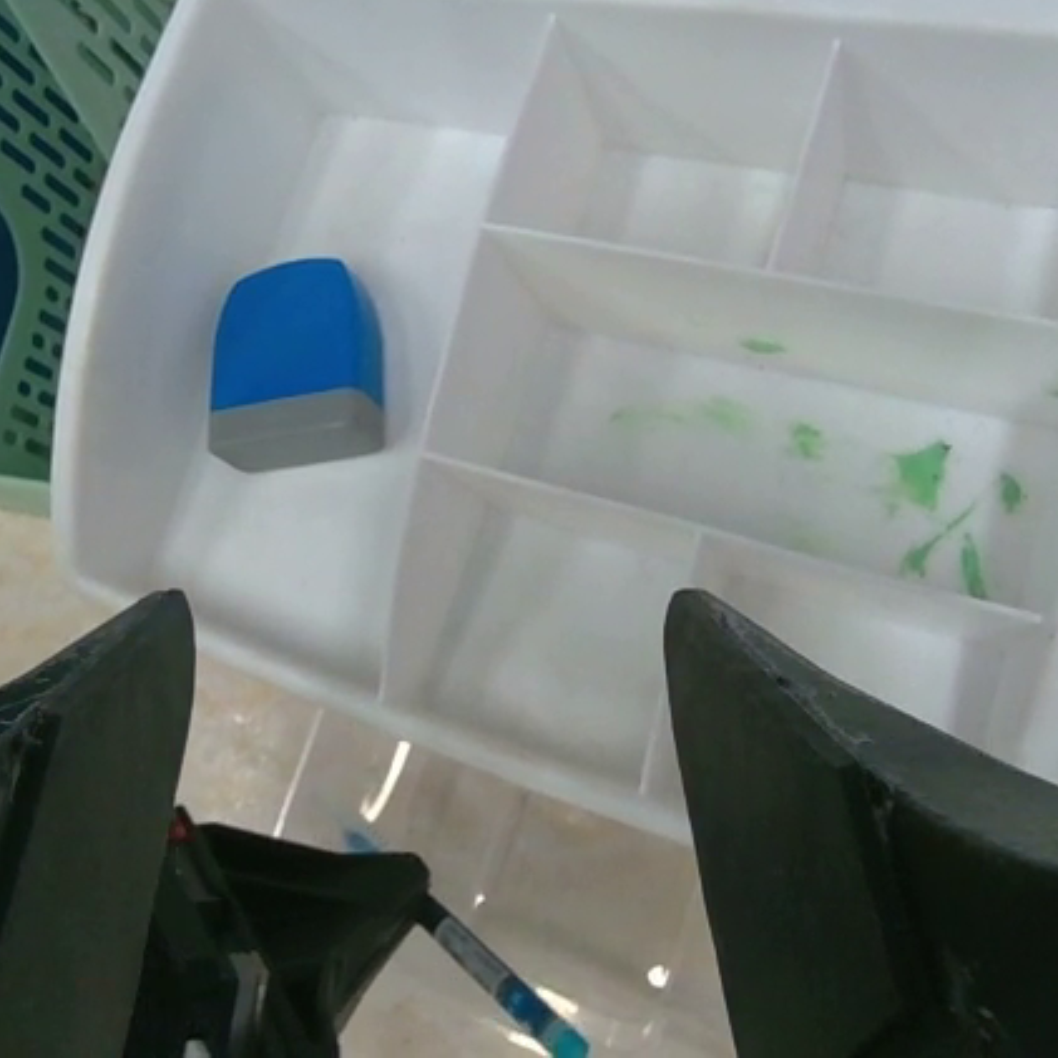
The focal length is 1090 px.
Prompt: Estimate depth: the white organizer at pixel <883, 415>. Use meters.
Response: 0.247 m.

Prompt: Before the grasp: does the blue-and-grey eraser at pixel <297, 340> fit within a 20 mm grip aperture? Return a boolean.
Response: False

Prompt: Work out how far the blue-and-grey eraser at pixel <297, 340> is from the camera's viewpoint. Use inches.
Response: It's roughly 11.1 in from the lens.

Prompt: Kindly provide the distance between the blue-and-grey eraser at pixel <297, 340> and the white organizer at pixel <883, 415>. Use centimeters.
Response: roughly 14.5 cm

